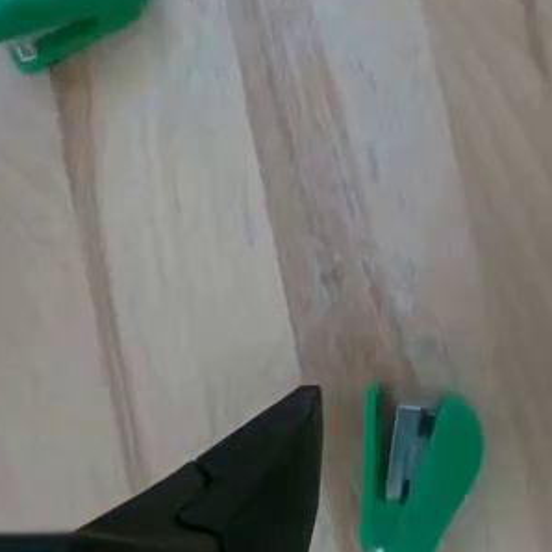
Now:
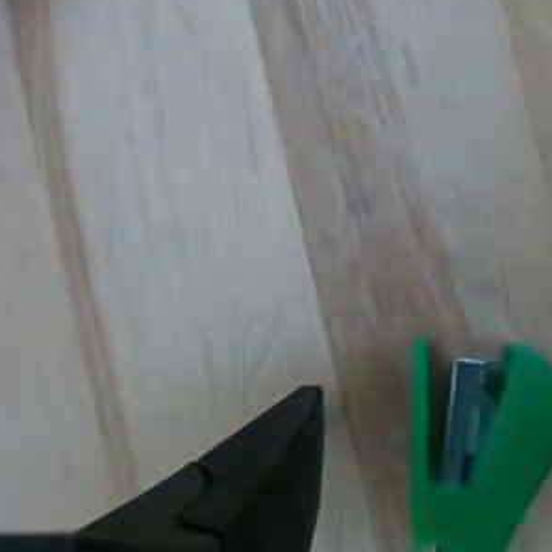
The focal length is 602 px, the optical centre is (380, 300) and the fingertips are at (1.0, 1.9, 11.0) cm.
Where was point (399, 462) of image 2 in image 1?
[355, 483]
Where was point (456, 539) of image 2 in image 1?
[396, 545]
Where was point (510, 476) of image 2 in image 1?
[438, 496]
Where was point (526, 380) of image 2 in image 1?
[451, 424]
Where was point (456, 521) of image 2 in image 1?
[396, 531]
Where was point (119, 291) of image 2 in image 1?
[140, 340]
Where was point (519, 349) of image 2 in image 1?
[448, 398]
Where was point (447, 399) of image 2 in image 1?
[391, 436]
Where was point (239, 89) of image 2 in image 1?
[239, 183]
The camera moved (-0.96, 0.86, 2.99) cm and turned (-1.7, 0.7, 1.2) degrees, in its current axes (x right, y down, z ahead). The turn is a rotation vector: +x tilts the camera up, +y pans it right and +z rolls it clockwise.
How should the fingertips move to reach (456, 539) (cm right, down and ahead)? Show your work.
In image 1: (396, 545)
Lens distortion: small
Corrected for the turn = (396, 545) rotated by (1.7, -0.7, -1.2) degrees = (393, 524)
Parallax in x = 393 - 456 = -63 px
Pixels from centre = 393 - 380 = 13 px
Depth = (focal length * move right - pixels from centre * move ahead) / parallax = (602 * (-0.96) - 13 * 2.99) / (-63) = (-577.92 - 38.87) / (-63) = -616.79 / (-63) = 9.8 cm
Right of the camera = (x - centre x) * depth / focal length = (456 - 380) * 9.8 / 602 = 1.2 cm
Down from the camera = (y - centre y) * depth / focal length = (539 - 300) * 9.8 / 602 = 3.9 cm
Offset = (right, down, depth) - fingertips = (1.2, 3.9, 9.8) - (1.0, 1.9, 11.0) = (0.2, 2.0, -1.2) cm
Between the fingers? maybe
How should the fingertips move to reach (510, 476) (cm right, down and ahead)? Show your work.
In image 1: (438, 496)
Lens distortion: small
Corrected for the turn = (438, 496) rotated by (1.7, -0.7, -1.2) degrees = (434, 475)
Parallax in x = 434 - 510 = -76 px
Pixels from centre = 434 - 380 = 54 px
Depth = (focal length * move right - pixels from centre * move ahead) / parallax = (602 * (-0.96) - 54 * 2.99) / (-76) = (-577.92 - 161.46) / (-76) = -739.38 / (-76) = 9.7 cm
Right of the camera = (x - centre x) * depth / focal length = (510 - 380) * 9.7 / 602 = 2.1 cm
Down from the camera = (y - centre y) * depth / focal length = (476 - 300) * 9.7 / 602 = 2.8 cm
Offset = (right, down, depth) - fingertips = (2.1, 2.8, 9.7) - (1.0, 1.9, 11.0) = (1.1, 0.9, -1.3) cm
Between the fingers? yes
